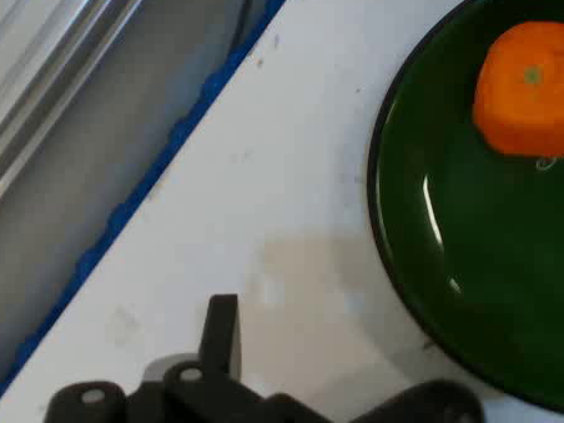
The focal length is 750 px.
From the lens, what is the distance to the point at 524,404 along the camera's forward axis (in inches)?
14.29

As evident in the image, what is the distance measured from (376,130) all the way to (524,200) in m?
0.079

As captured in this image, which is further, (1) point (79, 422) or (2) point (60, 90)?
(2) point (60, 90)

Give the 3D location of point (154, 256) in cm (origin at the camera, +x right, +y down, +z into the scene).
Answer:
(-7.3, 2.5, 42.7)

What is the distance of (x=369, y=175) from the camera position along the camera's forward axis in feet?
1.238

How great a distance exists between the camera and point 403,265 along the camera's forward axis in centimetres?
36.9

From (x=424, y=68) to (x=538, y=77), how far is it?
0.053 metres

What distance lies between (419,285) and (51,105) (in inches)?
9.90

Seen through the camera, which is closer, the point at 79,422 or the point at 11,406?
the point at 79,422

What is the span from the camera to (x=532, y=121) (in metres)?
0.355

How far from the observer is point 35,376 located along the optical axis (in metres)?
0.439

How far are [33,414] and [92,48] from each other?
22.2 cm

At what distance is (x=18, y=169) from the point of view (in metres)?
0.467

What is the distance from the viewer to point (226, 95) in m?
0.429

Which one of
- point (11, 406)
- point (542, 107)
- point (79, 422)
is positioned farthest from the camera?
point (11, 406)

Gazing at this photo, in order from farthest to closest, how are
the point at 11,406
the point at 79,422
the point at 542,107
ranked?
the point at 11,406
the point at 542,107
the point at 79,422

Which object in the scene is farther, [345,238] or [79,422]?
[345,238]

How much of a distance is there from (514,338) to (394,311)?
0.190 ft

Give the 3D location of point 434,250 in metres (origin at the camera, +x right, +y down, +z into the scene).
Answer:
(0.076, 0.019, 0.378)

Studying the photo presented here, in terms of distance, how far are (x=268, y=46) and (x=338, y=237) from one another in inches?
4.62

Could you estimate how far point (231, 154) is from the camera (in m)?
0.423

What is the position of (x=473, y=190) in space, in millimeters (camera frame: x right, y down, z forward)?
(96, -11, 380)

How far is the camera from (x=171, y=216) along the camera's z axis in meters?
0.428
